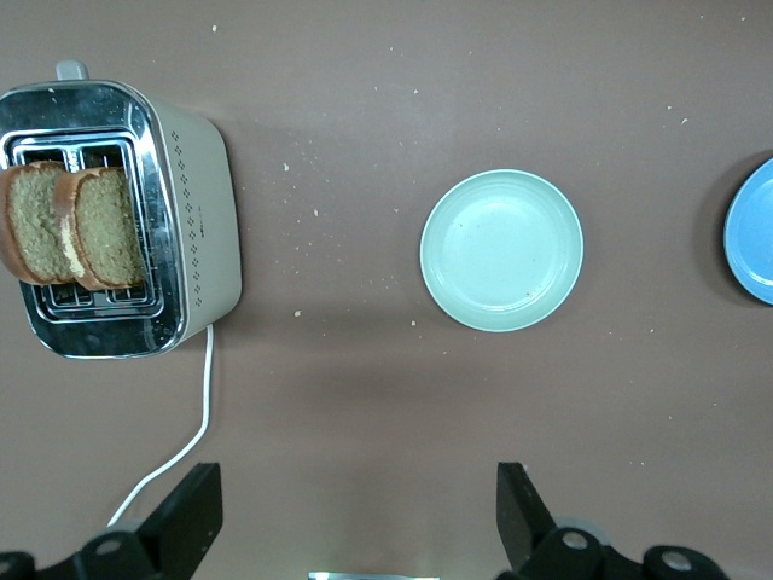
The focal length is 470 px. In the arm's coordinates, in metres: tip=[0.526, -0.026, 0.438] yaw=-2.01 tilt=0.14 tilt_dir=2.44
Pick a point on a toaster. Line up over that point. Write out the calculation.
Toaster: pixel (79, 121)
Going straight down, the gripper lands at: (394, 266)
Gap right in the image ~ -0.260 m
Gap up in the image ~ 0.158 m
Image right, in the arm's axes = (cos(yaw), sin(yaw)) = (cos(-2.01), sin(-2.01)) = (-0.425, -0.905)
Image up, in the arm's axes = (-sin(yaw), cos(yaw)) = (0.905, -0.425)
Move = gap right * image right + gap up * image up = -0.260 * (-0.425, -0.905) + 0.158 * (0.905, -0.425) = (0.253, 0.168) m
Goal = tip + move = (0.526, -0.026) + (0.253, 0.168) = (0.779, 0.142) m
Length of the move = sqrt(0.253**2 + 0.168**2) = 0.304 m
Lined up before the move (within 0.02 m)? 0.304 >= 0.02, so no
